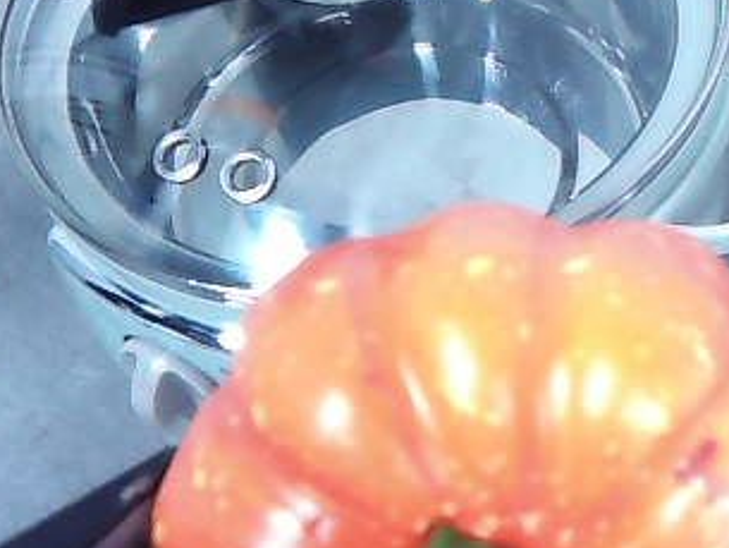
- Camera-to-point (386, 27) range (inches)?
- 18.6 inches
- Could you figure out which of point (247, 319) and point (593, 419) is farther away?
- point (247, 319)
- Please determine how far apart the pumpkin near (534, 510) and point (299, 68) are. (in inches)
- 15.9 inches
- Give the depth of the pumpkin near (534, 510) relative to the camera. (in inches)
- 3.6 inches
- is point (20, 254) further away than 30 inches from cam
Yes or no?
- no
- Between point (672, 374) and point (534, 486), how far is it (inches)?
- 0.6 inches
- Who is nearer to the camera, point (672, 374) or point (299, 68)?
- point (672, 374)
